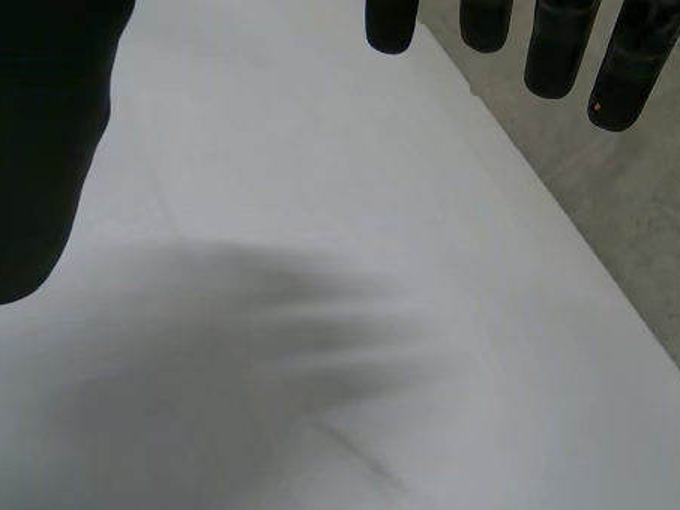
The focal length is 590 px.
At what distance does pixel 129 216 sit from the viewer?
222mm

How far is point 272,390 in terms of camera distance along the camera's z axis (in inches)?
8.40

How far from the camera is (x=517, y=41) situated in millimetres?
730

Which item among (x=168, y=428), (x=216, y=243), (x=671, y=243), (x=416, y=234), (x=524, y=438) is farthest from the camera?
(x=671, y=243)

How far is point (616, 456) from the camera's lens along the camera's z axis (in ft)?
1.17

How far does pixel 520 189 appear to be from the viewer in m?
0.60

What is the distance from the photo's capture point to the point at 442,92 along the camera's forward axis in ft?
2.09

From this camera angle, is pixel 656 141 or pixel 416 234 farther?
pixel 656 141

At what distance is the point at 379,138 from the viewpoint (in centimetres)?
42.4

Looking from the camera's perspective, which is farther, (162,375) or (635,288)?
(635,288)

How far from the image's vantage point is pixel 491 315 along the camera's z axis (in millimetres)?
364

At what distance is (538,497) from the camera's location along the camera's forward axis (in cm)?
27.5

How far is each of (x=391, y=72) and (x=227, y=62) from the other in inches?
9.43

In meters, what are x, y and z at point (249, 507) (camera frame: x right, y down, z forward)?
(-0.027, 0.076, 0.179)

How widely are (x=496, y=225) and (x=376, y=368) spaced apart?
0.835 feet

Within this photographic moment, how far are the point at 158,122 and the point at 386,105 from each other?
0.25 metres

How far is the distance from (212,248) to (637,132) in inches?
22.10

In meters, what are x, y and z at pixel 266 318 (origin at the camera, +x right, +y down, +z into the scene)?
(-0.029, 0.025, 0.234)

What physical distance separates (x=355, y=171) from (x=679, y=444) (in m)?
0.33

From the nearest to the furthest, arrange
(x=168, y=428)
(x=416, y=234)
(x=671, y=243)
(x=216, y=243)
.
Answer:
(x=168, y=428) → (x=216, y=243) → (x=416, y=234) → (x=671, y=243)

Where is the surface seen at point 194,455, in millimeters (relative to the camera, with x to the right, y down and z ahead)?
(-43, 60, 178)

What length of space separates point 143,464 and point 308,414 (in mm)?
66
